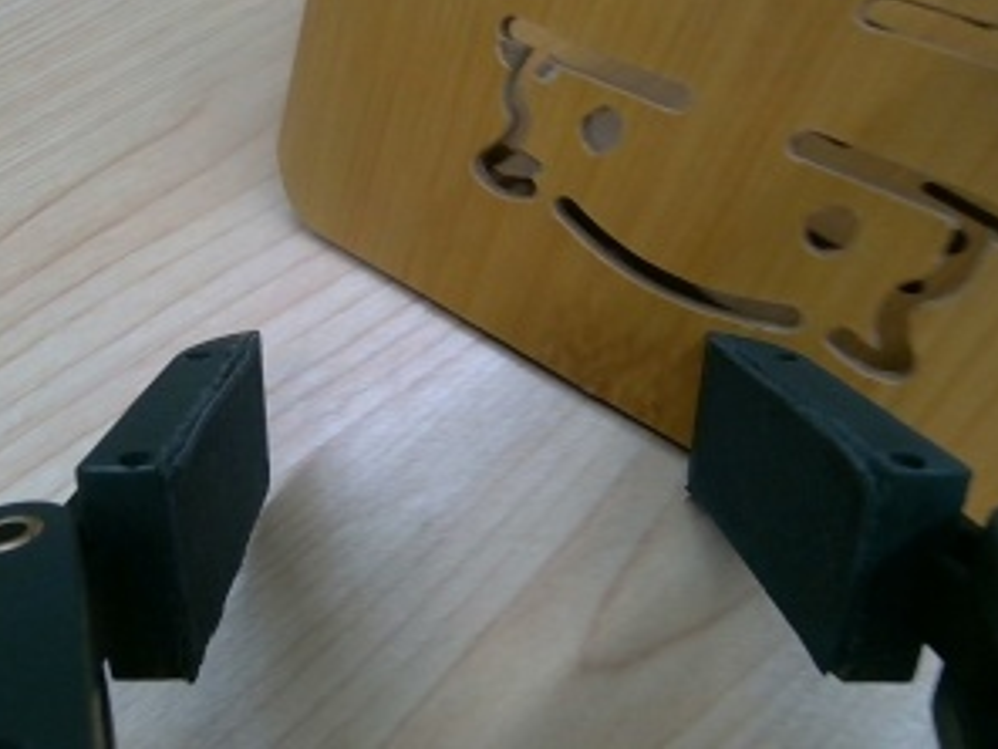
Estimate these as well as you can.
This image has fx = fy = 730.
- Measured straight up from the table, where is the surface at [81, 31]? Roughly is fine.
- 0 cm.
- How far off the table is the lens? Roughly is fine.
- 10 cm.
